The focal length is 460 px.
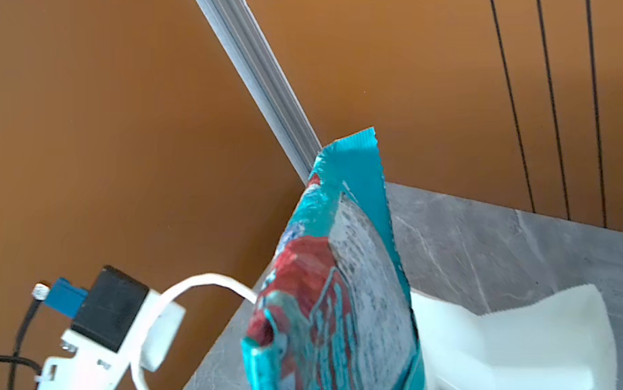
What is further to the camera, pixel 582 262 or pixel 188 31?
pixel 188 31

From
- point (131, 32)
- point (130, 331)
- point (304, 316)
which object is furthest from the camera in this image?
point (131, 32)

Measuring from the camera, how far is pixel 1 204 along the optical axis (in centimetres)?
46.3

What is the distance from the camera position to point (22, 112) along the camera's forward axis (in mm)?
461

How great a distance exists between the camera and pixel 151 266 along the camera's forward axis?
61.1 centimetres

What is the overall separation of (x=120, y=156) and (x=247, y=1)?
258 millimetres

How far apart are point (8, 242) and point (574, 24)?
1.930 feet

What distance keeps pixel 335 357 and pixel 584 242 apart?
0.54 meters

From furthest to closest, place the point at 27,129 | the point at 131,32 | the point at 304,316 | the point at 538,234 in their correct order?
1. the point at 538,234
2. the point at 131,32
3. the point at 27,129
4. the point at 304,316

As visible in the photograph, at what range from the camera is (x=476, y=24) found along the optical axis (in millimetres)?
444

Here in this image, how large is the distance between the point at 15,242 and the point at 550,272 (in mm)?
597

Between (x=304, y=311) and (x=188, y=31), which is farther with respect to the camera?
(x=188, y=31)

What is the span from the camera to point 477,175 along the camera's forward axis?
0.61 meters

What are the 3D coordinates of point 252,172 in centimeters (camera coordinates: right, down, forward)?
(-9.7, -3.6, 71.1)

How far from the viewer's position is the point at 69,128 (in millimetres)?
499

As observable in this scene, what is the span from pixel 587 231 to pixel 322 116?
364 mm

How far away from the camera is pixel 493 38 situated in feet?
1.46

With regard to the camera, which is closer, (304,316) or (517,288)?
(304,316)

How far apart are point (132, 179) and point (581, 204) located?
534 millimetres

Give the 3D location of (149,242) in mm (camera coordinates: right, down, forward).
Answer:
(-223, 58, 601)

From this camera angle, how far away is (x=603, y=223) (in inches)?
21.61

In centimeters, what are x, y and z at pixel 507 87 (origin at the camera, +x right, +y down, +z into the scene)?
(19.6, -10.5, 48.0)

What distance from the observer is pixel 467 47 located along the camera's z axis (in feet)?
1.54
